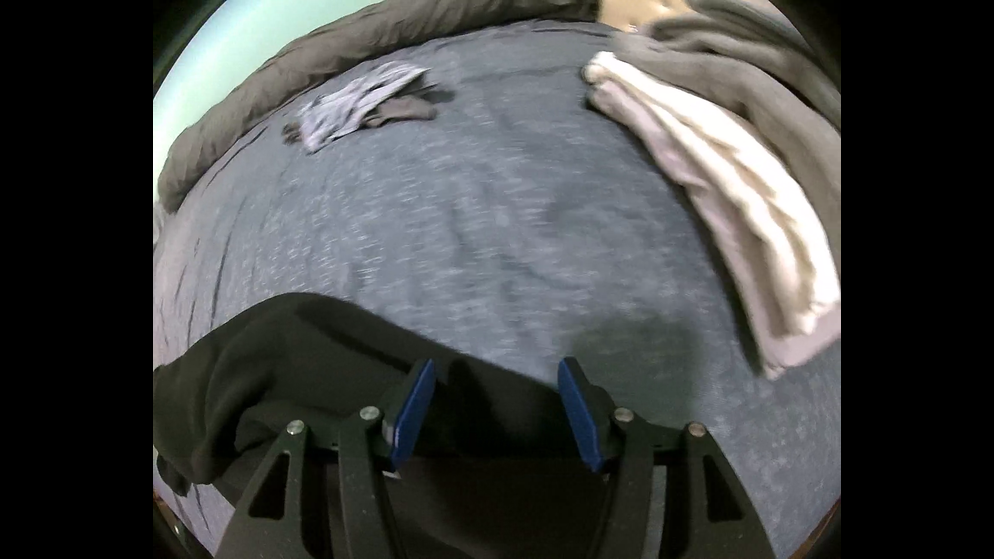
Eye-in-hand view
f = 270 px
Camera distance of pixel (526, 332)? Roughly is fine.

That's 15 cm.

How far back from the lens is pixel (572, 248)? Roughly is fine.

It's about 17 cm away.

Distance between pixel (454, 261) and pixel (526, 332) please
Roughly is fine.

Around 7 cm.

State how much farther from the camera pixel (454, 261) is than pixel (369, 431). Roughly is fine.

11 cm.

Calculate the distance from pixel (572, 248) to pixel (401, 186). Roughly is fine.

About 16 cm, straight-line.

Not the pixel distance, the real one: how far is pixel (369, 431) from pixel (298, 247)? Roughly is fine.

About 23 cm, straight-line.

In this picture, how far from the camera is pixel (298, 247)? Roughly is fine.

Pixel (298, 247) sits about 21 cm away.

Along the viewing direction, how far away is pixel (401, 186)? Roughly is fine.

Its depth is about 22 cm.

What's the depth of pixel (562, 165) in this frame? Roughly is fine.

Maybe 20 cm.

